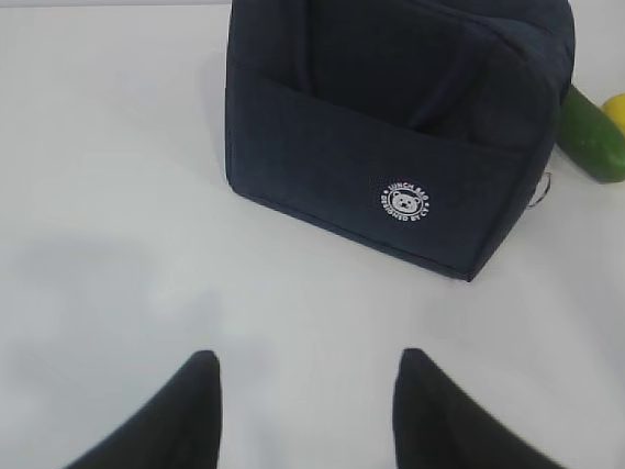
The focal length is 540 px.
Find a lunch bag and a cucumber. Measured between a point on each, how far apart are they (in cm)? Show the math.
Lunch bag: pixel (386, 122), depth: about 34.3 cm
Cucumber: pixel (594, 136), depth: about 48.4 cm
Difference across the image: about 20.8 cm
Depth difference = 48.4 - 34.3 = 14.1 cm
Total distance = sqrt(difference across the image^2 + depth difference^2) = sqrt(20.8^2 + 14.1^2) = 25.1 cm
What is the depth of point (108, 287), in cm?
39.7
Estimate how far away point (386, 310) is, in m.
0.402
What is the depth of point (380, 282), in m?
0.416
